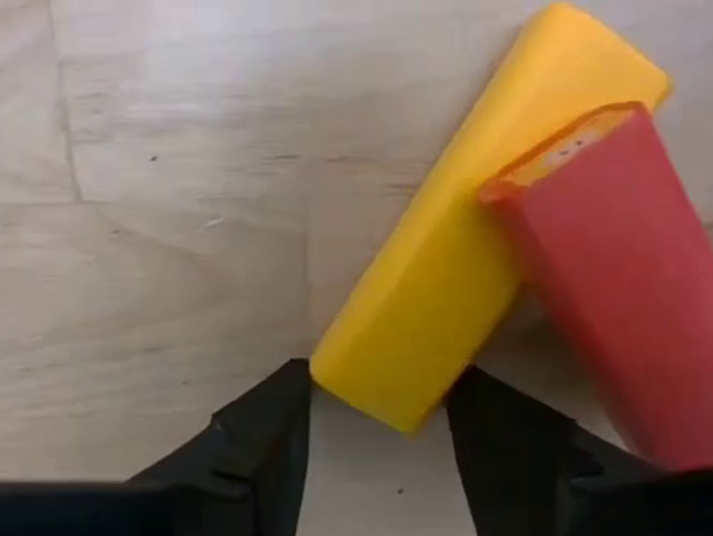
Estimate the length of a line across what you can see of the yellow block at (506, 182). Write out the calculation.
Real size ≈ 7.4 cm
Edges: (345, 401), (616, 33)
Size in pixels = √((616 - 345)² + (401 - 33)²) = 457 px
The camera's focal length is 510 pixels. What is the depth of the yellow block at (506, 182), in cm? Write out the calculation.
Distance = focal length · real size / size in pixels = 510 · 7.4 / 457 = 8.3 cm
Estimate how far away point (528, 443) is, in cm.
7.0
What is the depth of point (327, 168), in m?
0.097
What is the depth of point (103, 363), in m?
0.107
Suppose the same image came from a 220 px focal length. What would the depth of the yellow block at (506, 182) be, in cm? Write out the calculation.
Distance = focal length · real size / size in pixels = 220 · 7.4 / 457 = 3.6 cm
